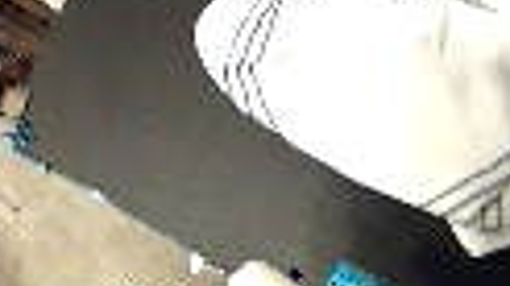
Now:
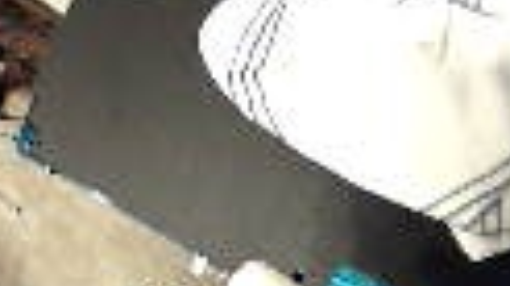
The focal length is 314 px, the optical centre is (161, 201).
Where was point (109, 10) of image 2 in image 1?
[105, 6]
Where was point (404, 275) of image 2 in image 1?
[404, 272]
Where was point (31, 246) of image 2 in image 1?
[29, 245]
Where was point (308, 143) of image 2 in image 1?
[307, 138]
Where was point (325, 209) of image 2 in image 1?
[324, 206]
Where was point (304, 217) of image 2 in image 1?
[303, 215]
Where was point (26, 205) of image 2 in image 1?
[24, 204]
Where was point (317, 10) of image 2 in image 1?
[314, 5]
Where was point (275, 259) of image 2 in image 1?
[274, 257]
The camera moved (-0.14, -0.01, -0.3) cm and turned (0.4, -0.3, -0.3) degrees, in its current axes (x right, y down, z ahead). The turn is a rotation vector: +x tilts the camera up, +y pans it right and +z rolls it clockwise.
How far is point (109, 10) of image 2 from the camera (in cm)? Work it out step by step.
Match in image 1: (105, 6)
Lens distortion: too large to triangulate
Depth: about 43.0 cm
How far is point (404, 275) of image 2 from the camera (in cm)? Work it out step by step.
Match in image 1: (404, 272)
Lens distortion: too large to triangulate
Depth: about 17.2 cm
